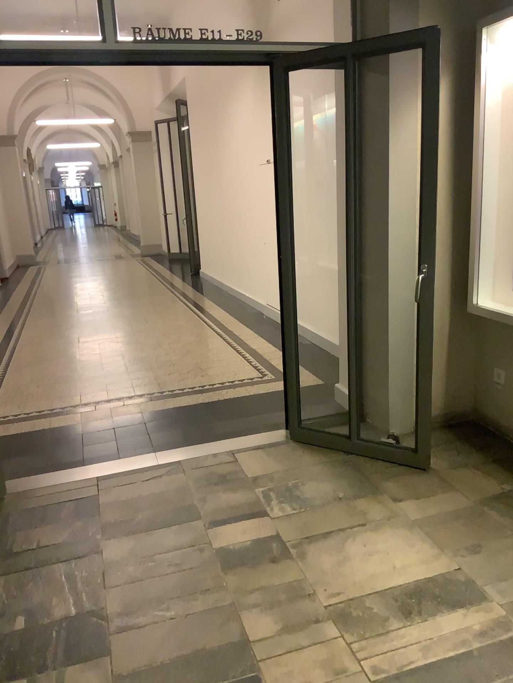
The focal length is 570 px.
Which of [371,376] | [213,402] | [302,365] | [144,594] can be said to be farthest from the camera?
[213,402]

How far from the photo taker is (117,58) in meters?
2.81

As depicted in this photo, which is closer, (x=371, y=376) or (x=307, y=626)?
(x=307, y=626)

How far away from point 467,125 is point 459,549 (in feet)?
7.08

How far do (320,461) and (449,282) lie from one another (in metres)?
1.29

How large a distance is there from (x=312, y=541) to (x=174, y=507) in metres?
0.71

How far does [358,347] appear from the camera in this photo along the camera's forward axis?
332cm

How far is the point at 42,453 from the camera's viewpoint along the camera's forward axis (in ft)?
11.2

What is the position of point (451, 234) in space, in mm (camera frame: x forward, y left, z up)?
(3264, -1126, 570)

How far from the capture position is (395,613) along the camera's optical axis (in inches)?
79.0

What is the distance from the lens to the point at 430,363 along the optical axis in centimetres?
284

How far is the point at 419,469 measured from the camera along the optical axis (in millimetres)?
2967

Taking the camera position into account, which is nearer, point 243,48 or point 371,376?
point 243,48

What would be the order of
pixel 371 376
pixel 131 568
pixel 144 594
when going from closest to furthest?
pixel 144 594 → pixel 131 568 → pixel 371 376

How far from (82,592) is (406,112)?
2675 millimetres

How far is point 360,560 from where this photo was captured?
2.29 meters

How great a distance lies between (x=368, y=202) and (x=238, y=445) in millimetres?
1579

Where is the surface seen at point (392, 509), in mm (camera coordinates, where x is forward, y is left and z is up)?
(2631, -636, -813)

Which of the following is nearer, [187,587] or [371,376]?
[187,587]

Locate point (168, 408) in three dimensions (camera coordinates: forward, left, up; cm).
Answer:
(403, 62, -53)

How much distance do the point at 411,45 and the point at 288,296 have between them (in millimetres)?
1365

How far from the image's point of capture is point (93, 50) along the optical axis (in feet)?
9.02

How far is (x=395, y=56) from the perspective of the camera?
2.87m
